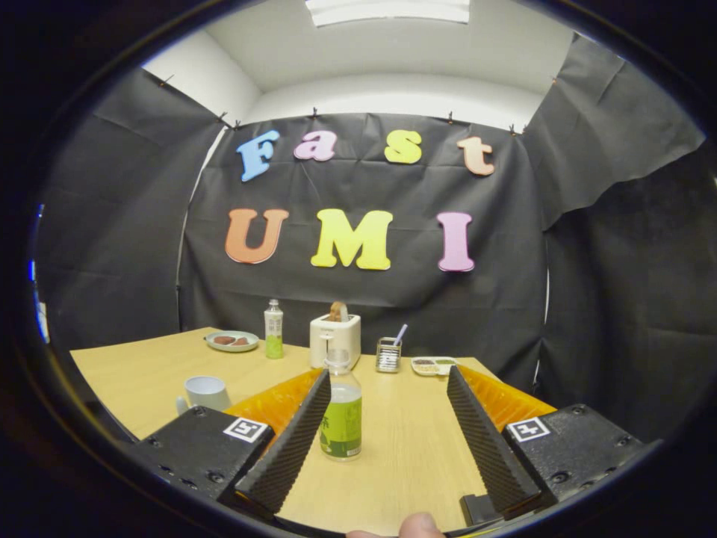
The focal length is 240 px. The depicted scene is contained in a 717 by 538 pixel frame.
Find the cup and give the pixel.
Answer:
(204,392)

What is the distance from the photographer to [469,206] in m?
0.94

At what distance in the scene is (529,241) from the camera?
2.759 feet

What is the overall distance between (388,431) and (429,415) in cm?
10.8

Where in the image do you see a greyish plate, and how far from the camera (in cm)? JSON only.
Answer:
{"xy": [231, 341], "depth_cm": 76.7}

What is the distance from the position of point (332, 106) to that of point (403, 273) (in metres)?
1.30

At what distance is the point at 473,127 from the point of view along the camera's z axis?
1.02 metres

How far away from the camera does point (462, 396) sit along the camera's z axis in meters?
0.10

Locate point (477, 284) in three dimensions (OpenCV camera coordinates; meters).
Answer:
(0.481, 0.071, 0.892)

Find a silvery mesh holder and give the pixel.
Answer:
[389,354]

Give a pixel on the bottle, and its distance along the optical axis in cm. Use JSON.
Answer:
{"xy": [341, 408], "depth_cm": 24.4}

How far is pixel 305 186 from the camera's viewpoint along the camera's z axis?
1.08 meters

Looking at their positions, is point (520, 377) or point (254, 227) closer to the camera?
point (520, 377)

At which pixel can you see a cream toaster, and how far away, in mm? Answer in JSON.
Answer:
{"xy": [334, 338], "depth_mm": 656}

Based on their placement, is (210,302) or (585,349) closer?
(585,349)

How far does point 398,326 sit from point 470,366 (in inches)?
13.80

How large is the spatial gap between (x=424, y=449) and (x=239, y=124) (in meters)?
2.06

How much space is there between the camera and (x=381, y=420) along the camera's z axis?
1.235ft

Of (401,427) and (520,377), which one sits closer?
(401,427)

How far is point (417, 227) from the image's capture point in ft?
3.22

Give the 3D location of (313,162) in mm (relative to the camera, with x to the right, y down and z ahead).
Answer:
(-248, -618, 1102)

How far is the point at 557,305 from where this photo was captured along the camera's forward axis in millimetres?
707
